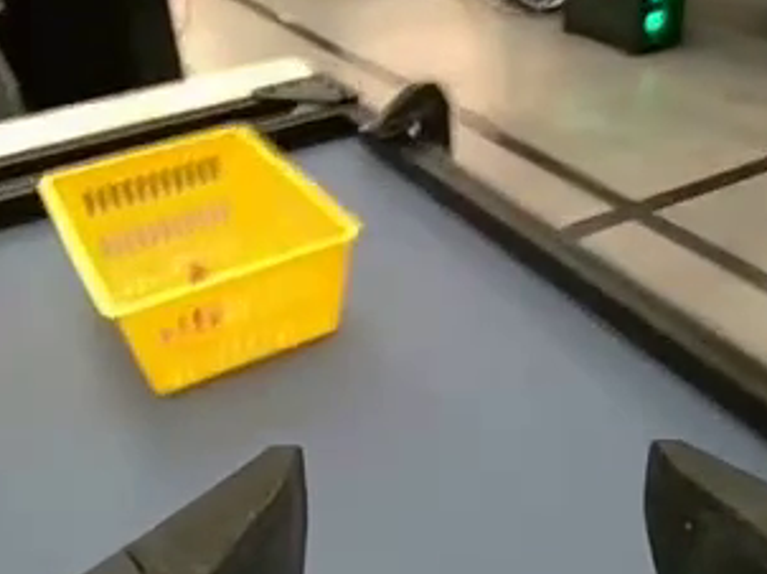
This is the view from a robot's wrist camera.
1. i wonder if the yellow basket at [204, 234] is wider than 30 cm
no
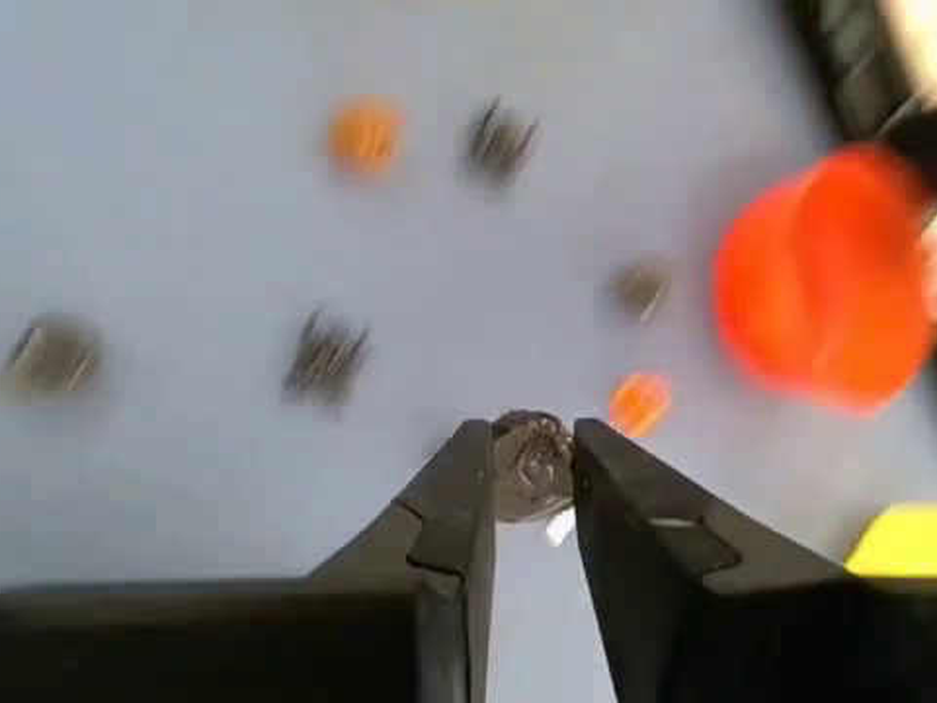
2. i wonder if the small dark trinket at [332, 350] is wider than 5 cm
no
